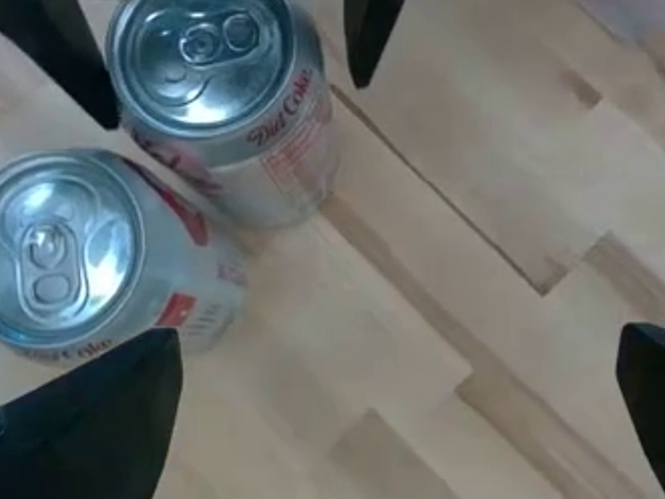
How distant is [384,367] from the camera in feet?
0.95

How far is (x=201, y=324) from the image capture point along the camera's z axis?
0.772 ft

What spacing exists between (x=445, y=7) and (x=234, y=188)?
0.16 meters

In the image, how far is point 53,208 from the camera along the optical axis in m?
0.18

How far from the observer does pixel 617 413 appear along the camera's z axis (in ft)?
0.92

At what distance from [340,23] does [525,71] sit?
0.297ft

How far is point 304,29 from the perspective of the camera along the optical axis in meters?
0.19

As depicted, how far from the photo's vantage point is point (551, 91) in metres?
0.30

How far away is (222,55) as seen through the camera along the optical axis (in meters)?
0.19

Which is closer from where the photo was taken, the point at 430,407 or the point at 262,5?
the point at 262,5

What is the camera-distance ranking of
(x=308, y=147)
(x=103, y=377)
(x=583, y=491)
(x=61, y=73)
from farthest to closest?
1. (x=583, y=491)
2. (x=308, y=147)
3. (x=61, y=73)
4. (x=103, y=377)

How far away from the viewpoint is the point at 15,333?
0.18m

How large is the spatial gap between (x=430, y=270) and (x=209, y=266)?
0.11 metres

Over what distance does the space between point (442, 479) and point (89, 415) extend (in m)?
0.23

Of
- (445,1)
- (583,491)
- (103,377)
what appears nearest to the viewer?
(103,377)

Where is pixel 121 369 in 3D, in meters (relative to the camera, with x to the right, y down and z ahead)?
(-0.028, 0.016, 0.088)

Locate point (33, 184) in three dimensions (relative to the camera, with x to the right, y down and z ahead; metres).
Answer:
(-0.083, -0.018, 0.184)

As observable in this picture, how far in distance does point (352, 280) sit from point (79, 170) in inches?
5.54

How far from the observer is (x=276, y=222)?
0.935ft

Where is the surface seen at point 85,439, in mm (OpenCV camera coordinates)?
(-29, 22, 76)

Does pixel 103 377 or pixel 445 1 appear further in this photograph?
pixel 445 1

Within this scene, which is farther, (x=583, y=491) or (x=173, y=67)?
(x=583, y=491)

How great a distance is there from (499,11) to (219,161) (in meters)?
0.18
